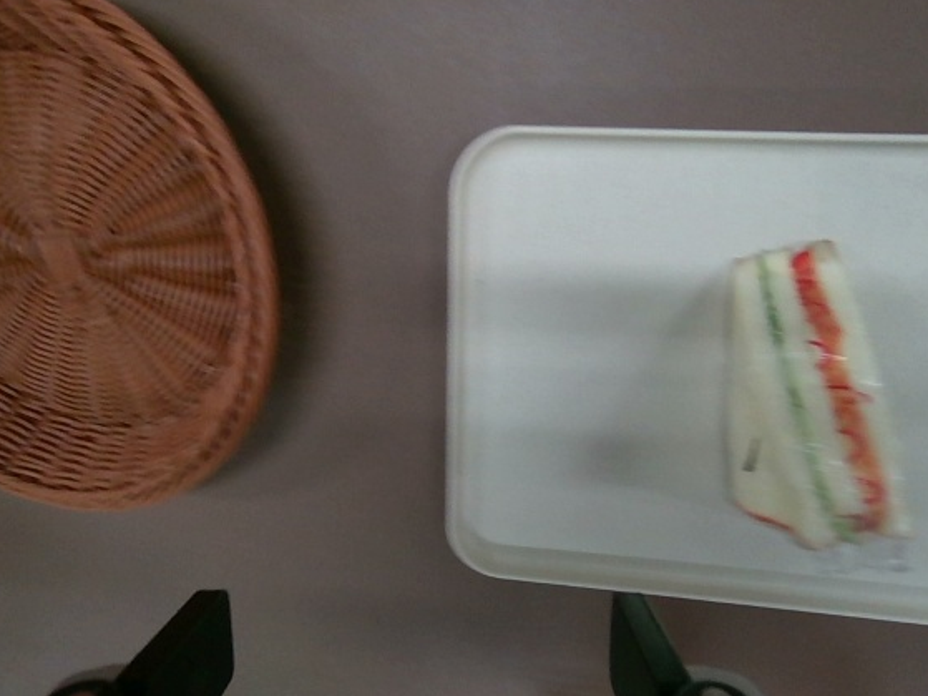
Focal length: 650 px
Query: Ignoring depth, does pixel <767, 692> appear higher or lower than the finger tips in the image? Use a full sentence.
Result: Pixel <767, 692> is lower in the image.
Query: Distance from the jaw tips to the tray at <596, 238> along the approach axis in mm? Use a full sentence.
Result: The tray at <596, 238> lies ahead of the gripper tips, along the gripper axis, by 194 millimeters.
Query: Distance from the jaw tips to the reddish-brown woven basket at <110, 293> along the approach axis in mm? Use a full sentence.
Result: The reddish-brown woven basket at <110, 293> lies ahead of the gripper tips, along the gripper axis, by 234 millimeters.
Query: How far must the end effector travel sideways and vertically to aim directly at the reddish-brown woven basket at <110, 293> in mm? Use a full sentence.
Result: Aiming the tool tip at the reddish-brown woven basket at <110, 293> without moving forward requires 203 millimeters to the left and 74 millimeters up.
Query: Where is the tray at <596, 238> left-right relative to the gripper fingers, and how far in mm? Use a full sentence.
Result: Lining my fingers up with the tray at <596, 238> takes a sideways move of 78 millimeters to the right.
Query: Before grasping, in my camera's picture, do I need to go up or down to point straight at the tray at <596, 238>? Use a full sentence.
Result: To point right at the tray at <596, 238>, the image-frame shift for the gripper is up.
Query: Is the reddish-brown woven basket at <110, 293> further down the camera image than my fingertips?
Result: No.
